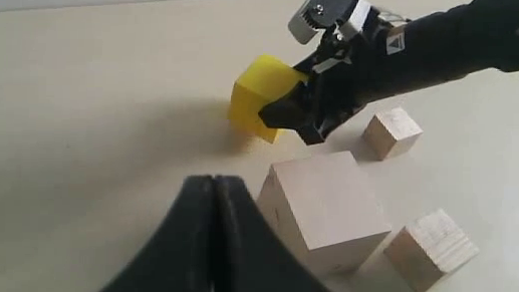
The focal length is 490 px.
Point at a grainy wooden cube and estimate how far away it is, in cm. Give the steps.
Position in the image: (430, 248)
Edges: (398, 272), (458, 227)
Span in the image = sqrt((458 - 398)^2 + (272 - 227)^2) = 75 px
Actual span: about 6.9 cm
Depth = focal length * actual span / span in the image = 490 * 6.9 / 75 = 45.1 cm
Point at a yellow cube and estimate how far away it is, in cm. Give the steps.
Position in the image: (269, 78)
Edges: (245, 131), (280, 61)
Span in the image = sqrt((280 - 245)^2 + (131 - 61)^2) = 78 px
Actual span: about 8.7 cm
Depth = focal length * actual span / span in the image = 490 * 8.7 / 78 = 54.7 cm
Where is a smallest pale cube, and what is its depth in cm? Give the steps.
Position in the image: (392, 132)
Edges: (373, 148), (409, 116)
Span in the image = sqrt((409 - 373)^2 + (148 - 116)^2) = 48 px
Actual span: about 5.3 cm
Depth = focal length * actual span / span in the image = 490 * 5.3 / 48 = 54.1 cm
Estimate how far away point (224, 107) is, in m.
0.577
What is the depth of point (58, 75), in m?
0.573
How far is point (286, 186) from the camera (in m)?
0.422
